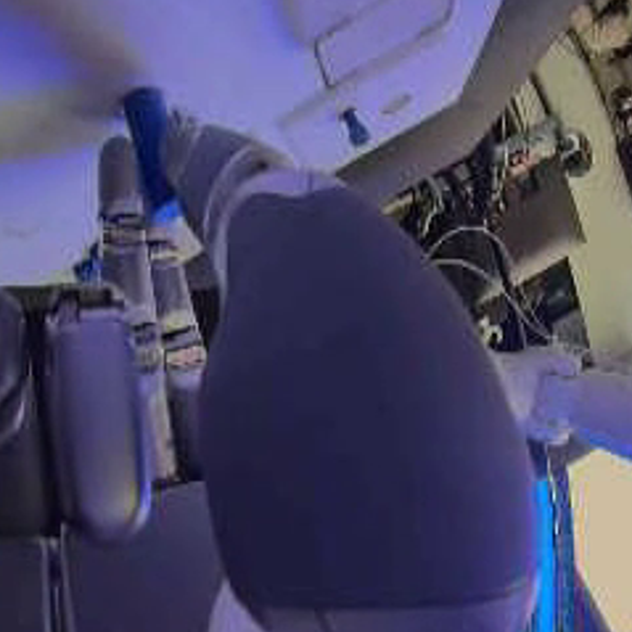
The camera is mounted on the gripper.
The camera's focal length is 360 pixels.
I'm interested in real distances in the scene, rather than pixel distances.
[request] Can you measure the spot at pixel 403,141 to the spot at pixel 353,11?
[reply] 279mm
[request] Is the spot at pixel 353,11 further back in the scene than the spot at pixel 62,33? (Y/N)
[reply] Y
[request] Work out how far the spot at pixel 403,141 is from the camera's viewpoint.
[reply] 373mm
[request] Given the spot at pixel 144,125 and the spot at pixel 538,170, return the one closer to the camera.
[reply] the spot at pixel 144,125
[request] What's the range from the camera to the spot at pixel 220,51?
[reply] 120mm
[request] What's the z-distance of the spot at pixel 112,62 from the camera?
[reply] 94mm
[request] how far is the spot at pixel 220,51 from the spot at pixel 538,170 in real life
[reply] 1782mm
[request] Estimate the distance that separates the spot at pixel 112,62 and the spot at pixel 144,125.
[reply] 22mm
